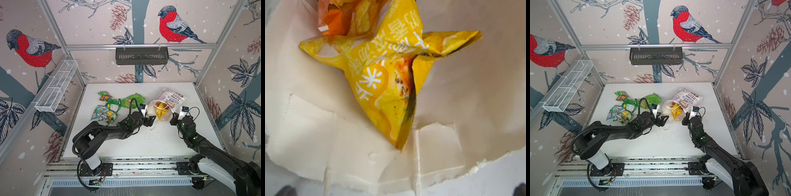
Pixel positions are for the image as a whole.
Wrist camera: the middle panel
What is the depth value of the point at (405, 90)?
219 mm
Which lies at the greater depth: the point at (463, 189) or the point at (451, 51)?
the point at (463, 189)
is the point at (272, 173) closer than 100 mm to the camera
no
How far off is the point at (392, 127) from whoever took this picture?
227 mm
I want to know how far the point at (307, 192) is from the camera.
214 mm
